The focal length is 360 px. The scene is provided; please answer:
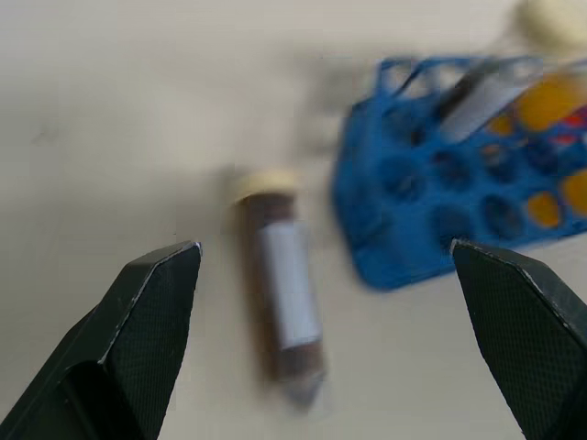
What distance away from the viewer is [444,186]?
7.76 inches

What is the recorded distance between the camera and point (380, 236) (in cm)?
18.5

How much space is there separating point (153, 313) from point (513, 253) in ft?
0.258

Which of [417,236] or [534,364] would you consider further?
[417,236]

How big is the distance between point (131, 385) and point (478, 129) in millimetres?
209

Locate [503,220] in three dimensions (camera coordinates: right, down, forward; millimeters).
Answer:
(116, 0, 201)

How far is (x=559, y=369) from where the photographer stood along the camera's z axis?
0.202ft

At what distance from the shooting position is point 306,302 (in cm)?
17.0

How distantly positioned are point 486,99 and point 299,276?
0.128 metres

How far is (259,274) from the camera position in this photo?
0.575 feet

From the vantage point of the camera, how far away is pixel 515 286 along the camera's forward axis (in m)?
0.073

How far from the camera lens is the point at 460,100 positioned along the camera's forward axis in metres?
0.187

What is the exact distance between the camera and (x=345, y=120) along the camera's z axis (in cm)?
24.6

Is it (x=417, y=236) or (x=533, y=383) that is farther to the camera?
(x=417, y=236)

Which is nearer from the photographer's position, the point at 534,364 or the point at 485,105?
the point at 534,364

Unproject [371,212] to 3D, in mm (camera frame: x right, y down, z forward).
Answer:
(39, -4, 187)

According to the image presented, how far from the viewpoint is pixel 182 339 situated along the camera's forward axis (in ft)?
0.281

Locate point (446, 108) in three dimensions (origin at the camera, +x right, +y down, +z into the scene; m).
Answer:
(0.082, -0.061, 0.197)

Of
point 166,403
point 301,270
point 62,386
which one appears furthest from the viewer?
point 301,270

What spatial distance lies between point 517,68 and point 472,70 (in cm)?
2.0

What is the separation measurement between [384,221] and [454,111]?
0.241 ft

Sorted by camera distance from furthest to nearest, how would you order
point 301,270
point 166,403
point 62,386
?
point 301,270, point 166,403, point 62,386
